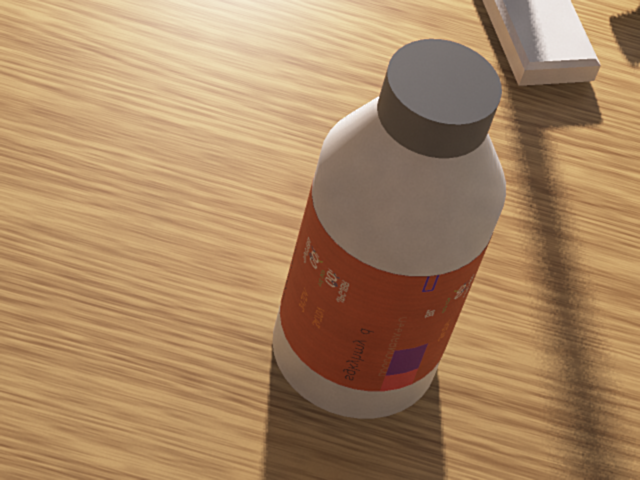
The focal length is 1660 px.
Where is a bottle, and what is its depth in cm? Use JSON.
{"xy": [393, 234], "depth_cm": 43.3}
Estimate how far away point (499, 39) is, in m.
0.610
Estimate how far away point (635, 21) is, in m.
0.633
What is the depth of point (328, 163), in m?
0.443
